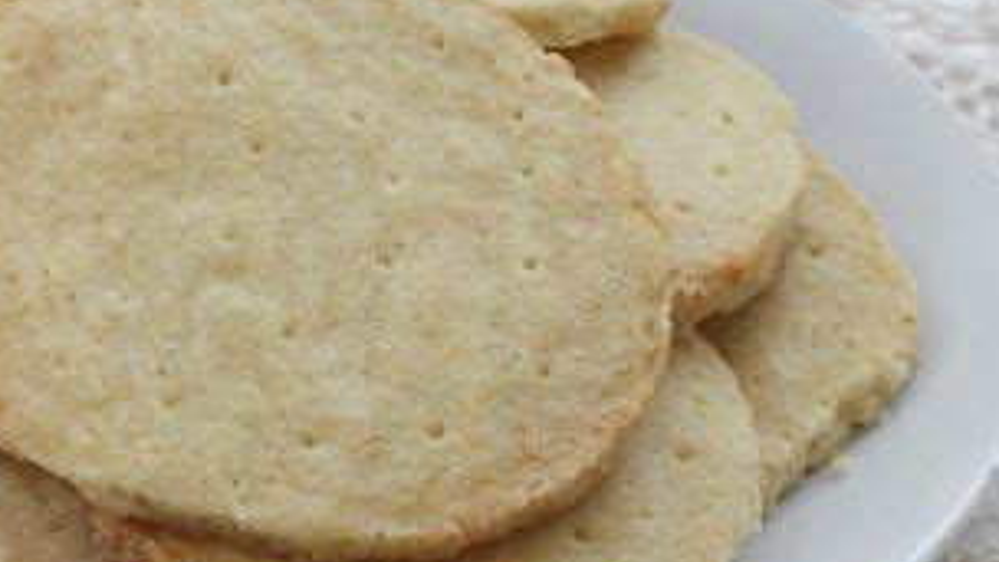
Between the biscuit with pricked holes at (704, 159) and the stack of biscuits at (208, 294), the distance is 0.071 m.
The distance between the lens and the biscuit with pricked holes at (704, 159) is 0.556 m.
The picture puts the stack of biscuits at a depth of 0.514 m.
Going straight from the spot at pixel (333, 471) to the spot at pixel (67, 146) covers 0.049 m.
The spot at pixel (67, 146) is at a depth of 0.525 m.
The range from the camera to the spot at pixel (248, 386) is 0.507 m.
